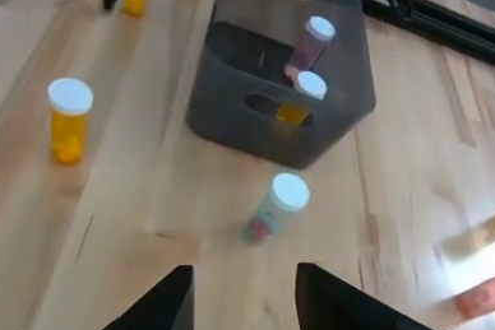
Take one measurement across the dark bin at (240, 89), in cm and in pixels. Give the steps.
True span ≈ 14.3 cm
Edge pixels: (195, 78), (371, 78)
Span in pixels = 371 - 195 = 176 px
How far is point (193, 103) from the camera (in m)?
0.33
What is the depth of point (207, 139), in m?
0.35
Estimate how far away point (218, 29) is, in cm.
44.1
